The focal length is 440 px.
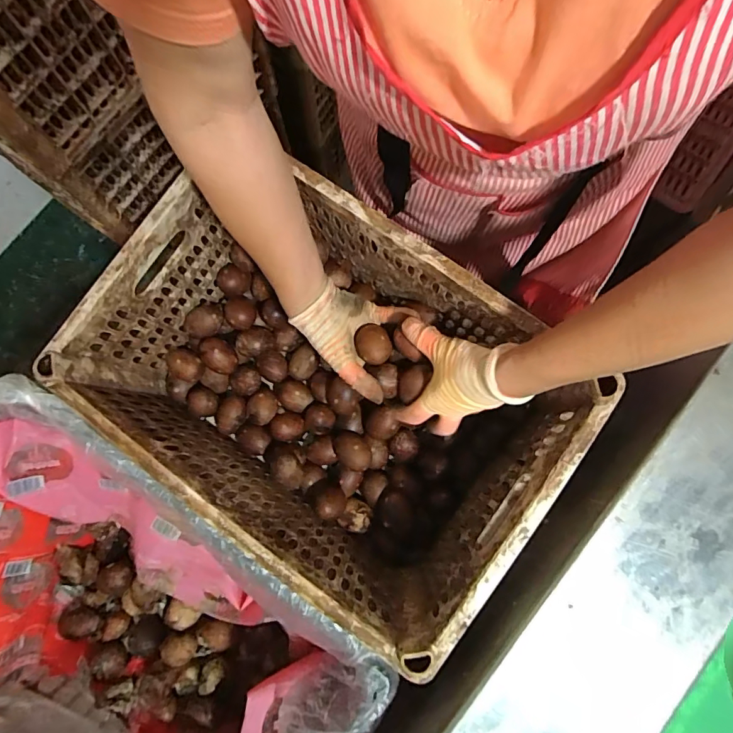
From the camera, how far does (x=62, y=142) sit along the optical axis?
0.57 m

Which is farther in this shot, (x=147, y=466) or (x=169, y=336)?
(x=169, y=336)

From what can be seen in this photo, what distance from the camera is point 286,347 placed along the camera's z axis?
57.1 cm

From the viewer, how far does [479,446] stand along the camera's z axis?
52.0cm

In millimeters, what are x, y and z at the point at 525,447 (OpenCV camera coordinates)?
(166, 85, 459)

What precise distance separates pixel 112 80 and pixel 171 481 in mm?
550

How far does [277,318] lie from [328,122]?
75.7cm

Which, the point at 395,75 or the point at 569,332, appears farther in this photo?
the point at 569,332

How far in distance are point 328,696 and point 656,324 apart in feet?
1.28

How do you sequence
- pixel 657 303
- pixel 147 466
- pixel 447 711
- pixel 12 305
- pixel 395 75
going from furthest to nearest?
pixel 12 305, pixel 147 466, pixel 447 711, pixel 657 303, pixel 395 75

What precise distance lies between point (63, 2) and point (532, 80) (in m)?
0.56

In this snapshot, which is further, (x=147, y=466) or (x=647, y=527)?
(x=147, y=466)

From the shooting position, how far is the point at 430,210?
47.0 cm

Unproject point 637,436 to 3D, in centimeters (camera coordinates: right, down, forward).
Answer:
(22.7, 5.9, 36.9)

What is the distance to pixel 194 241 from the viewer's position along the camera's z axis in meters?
0.47

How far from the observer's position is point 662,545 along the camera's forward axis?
1.078ft

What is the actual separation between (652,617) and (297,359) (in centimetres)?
43.2

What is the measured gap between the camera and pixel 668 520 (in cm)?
33.1

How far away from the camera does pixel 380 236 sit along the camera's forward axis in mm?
406

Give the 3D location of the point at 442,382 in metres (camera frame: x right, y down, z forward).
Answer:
(0.069, 0.015, 0.403)

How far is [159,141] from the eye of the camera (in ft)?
2.29

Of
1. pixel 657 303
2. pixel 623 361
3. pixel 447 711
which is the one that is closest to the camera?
pixel 657 303

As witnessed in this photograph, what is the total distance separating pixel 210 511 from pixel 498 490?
0.28 metres
